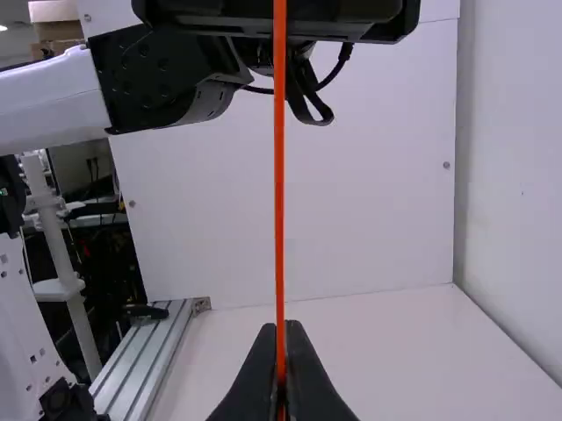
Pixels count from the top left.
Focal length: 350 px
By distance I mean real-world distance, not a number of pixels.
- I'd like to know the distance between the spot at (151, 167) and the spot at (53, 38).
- Straight line: 239.6 centimeters.
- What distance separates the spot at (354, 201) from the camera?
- About 80.5 centimeters.
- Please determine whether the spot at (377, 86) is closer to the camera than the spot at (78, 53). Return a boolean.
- False
